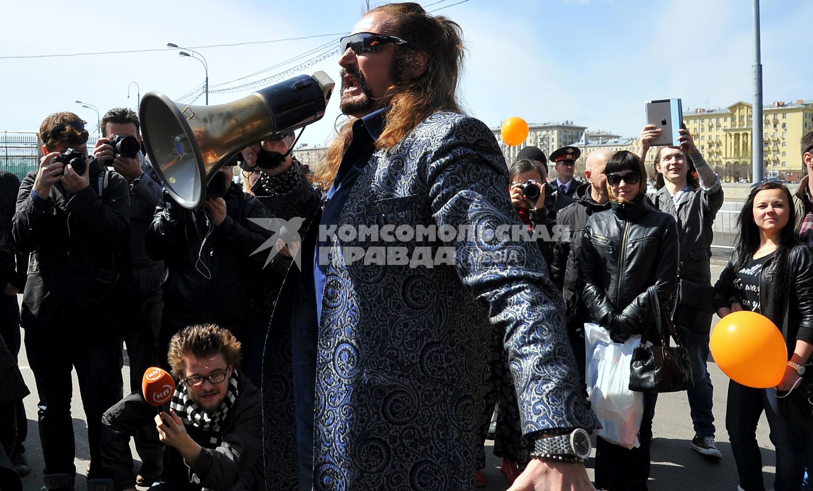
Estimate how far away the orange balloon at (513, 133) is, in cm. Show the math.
Opposite edges: (514, 116), (514, 146)
True span ≈ 30.4 cm
Span in the image = 146 - 116 = 30 px
Focal length ≈ 690 px
Depth = focal length · true span / span in the image = 690 · 30.4 / 30 = 699.2 cm
